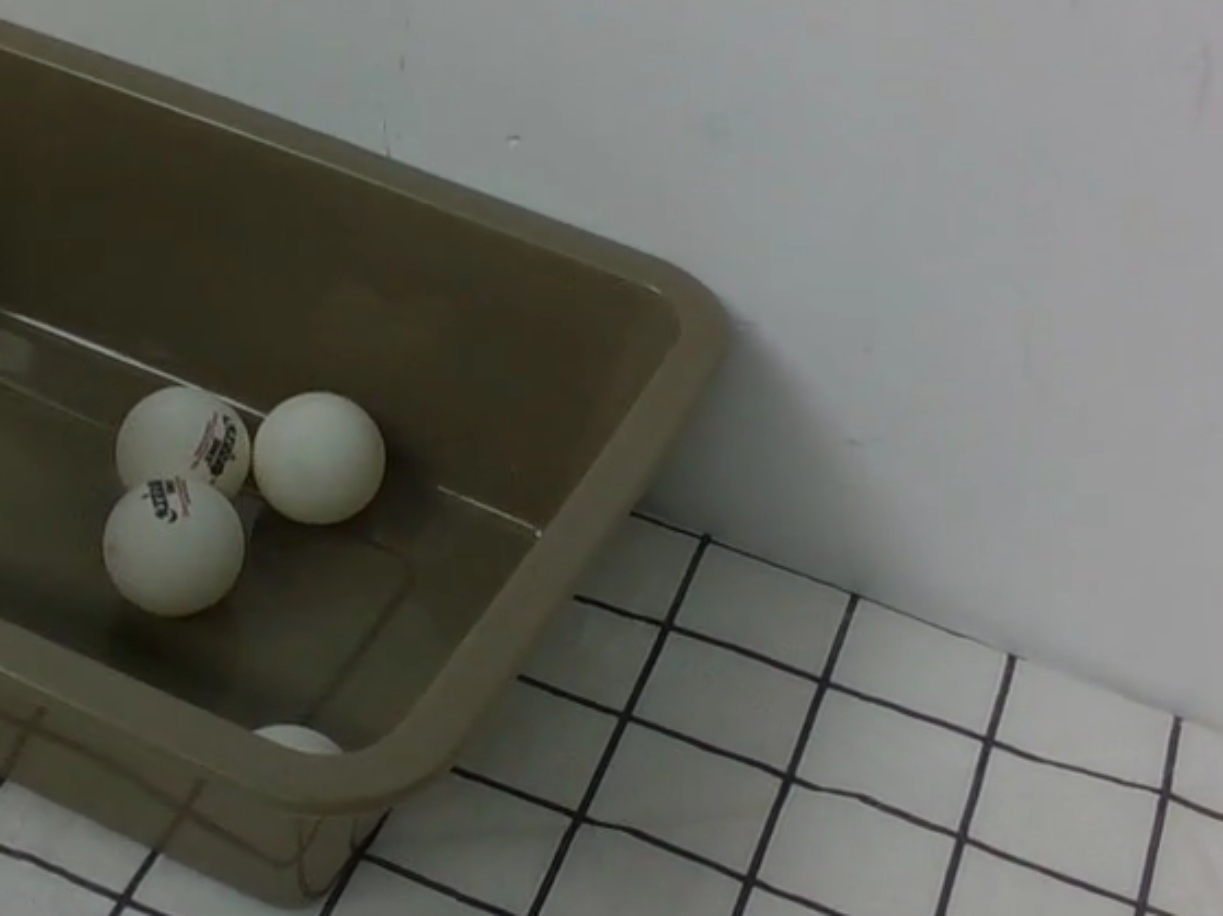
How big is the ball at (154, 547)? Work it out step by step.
Actual size ≈ 3.9 cm
Edges: (104, 547), (244, 547)
Size in the image = 244 - 104 = 140 px
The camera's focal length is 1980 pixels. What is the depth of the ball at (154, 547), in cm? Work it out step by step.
Depth = focal length · actual size / size in the image = 1980 · 3.9 / 140 = 55.2 cm
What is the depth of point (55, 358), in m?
0.646
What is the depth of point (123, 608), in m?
0.569
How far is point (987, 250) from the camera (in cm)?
51.2
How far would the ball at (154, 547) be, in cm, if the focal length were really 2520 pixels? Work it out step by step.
Depth = focal length · actual size / size in the image = 2520 · 3.9 / 140 = 70.2 cm
